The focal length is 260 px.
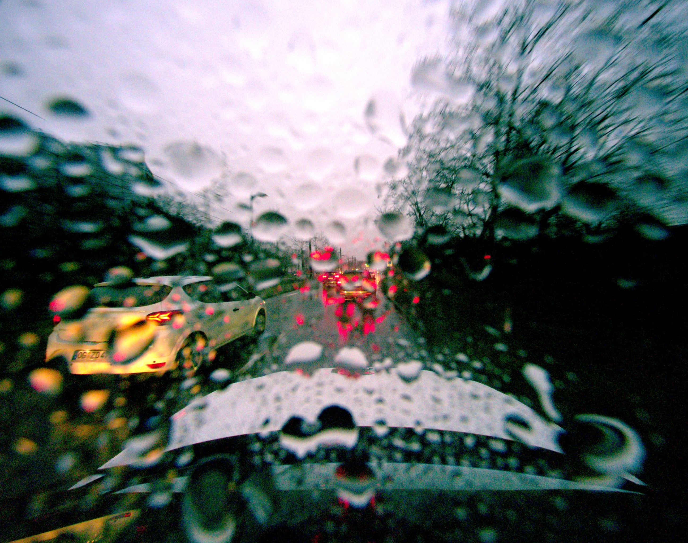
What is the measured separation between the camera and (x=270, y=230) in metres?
21.4

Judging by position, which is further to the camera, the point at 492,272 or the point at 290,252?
the point at 290,252

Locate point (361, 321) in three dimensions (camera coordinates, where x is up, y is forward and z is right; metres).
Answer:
(-2.18, 10.96, 0.52)

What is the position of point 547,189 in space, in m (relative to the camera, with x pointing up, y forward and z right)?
(1.80, 5.83, 4.49)

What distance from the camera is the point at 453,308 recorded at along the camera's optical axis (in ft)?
27.7

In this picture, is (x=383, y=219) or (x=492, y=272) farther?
(x=383, y=219)

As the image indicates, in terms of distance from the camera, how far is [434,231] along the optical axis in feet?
70.0

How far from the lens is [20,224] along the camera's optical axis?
2499 cm

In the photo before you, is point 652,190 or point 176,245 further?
point 176,245

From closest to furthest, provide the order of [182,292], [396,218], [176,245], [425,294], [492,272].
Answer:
[182,292] → [492,272] → [425,294] → [396,218] → [176,245]

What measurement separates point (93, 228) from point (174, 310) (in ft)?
123

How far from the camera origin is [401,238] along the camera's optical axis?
53.3 meters

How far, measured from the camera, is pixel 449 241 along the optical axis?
23.7 m

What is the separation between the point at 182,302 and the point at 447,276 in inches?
633

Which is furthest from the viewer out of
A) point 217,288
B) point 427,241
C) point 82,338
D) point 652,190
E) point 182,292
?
point 427,241

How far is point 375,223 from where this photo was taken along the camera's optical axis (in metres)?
21.8

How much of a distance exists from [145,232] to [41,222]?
10.3 meters

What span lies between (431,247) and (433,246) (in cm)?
34

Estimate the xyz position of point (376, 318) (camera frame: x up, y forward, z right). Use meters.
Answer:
(-2.01, 10.87, 1.15)

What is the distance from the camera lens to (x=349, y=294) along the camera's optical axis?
36.4 ft

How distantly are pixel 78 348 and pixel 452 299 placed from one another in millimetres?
10094

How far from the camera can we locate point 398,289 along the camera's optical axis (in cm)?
1927

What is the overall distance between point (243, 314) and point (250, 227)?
38821 millimetres
